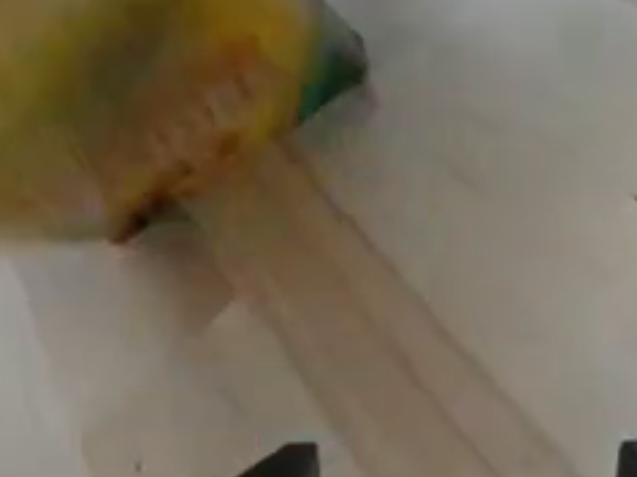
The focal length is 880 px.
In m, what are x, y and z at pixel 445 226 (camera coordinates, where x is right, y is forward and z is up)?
(0.023, 0.155, 0.002)

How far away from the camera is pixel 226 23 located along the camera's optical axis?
180 mm

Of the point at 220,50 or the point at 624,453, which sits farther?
the point at 220,50

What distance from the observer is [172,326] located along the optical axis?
179mm

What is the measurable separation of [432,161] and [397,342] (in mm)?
38

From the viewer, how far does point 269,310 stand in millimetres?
167

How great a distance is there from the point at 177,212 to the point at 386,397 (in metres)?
0.078

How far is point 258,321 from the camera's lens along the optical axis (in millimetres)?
167

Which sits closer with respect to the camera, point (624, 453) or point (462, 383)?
point (624, 453)

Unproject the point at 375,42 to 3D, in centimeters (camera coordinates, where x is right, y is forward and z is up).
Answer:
(1.3, 19.4, 4.2)

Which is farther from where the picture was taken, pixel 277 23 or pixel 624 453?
pixel 277 23

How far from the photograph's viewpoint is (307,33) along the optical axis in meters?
0.184

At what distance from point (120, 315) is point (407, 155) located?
0.232ft

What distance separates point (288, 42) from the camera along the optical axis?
184 millimetres

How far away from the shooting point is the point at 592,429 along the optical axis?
11.9 cm

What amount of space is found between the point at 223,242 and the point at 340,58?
0.046 meters

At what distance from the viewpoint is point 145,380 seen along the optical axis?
175 millimetres
